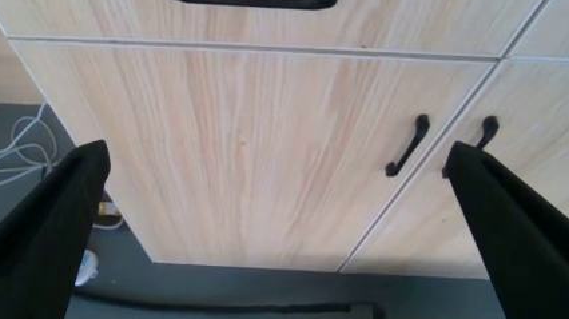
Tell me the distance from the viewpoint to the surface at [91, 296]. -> 99.2 cm
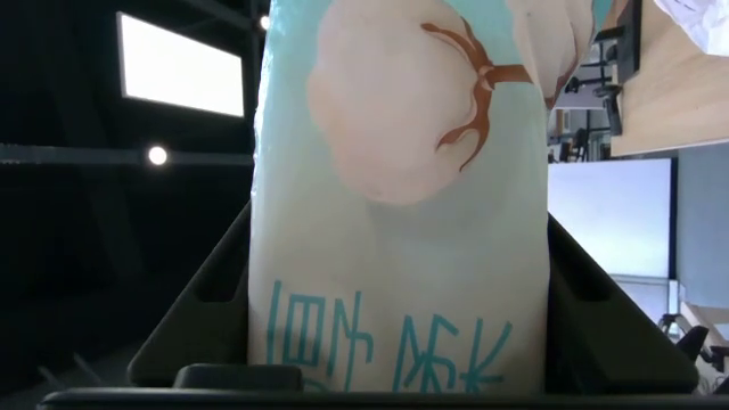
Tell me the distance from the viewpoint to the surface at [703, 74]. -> 56.2 cm
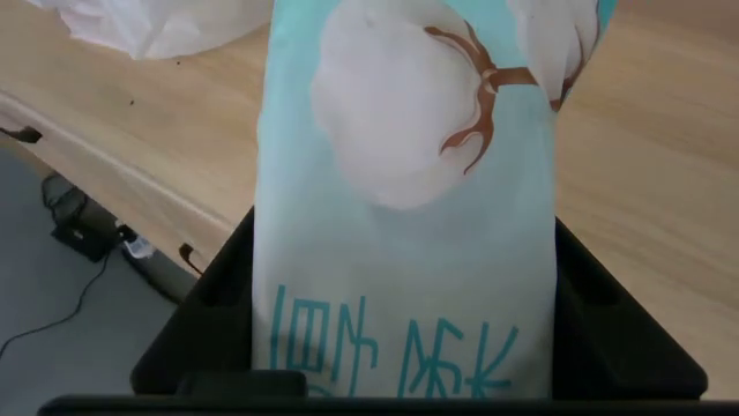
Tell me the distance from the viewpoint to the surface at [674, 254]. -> 22.9 cm
